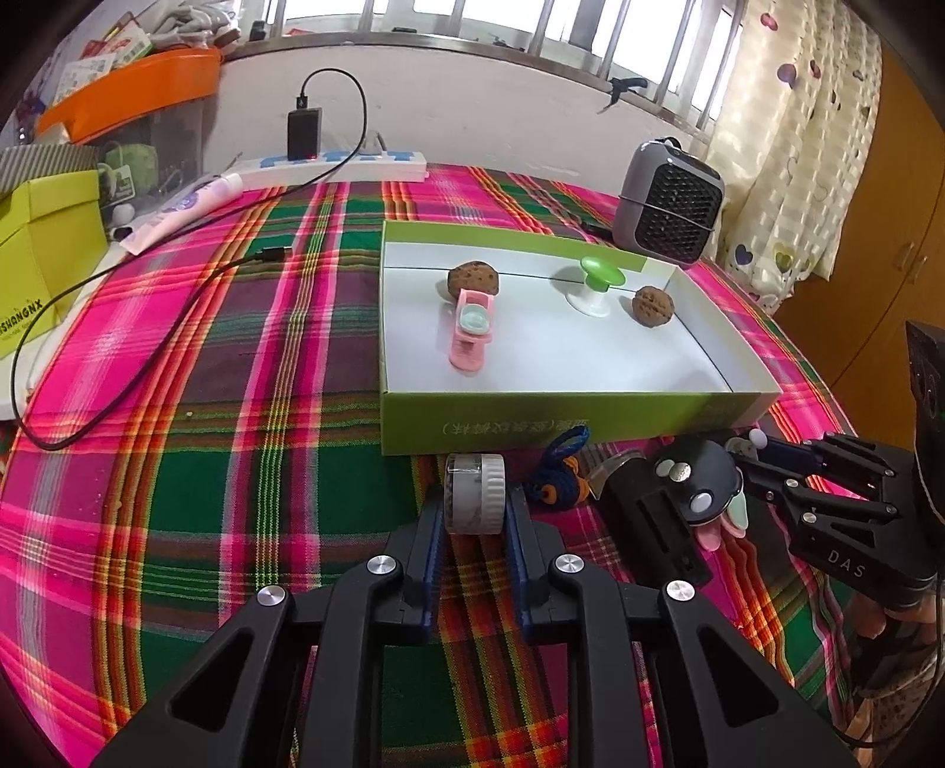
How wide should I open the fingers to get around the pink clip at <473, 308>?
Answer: 18 mm
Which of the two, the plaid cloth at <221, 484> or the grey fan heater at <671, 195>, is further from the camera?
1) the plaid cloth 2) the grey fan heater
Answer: 2)
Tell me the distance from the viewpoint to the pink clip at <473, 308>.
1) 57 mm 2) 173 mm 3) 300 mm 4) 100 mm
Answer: 2)
